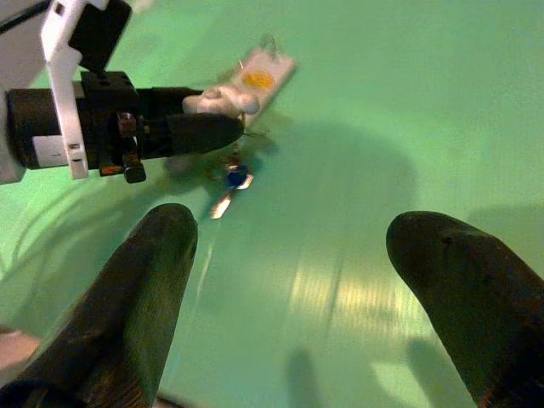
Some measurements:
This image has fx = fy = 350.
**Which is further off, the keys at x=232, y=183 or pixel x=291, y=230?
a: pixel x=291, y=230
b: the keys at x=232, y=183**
b

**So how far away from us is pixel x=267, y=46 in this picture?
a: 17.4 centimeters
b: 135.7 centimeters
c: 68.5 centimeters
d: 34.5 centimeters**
d

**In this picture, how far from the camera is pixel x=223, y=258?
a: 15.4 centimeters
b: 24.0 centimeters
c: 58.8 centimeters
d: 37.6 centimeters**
b

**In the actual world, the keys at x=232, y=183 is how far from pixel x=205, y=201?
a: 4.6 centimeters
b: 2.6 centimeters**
b

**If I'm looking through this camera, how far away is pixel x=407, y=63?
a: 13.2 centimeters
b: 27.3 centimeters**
b

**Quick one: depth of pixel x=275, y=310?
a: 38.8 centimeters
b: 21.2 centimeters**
b

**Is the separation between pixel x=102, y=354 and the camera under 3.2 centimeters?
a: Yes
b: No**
b

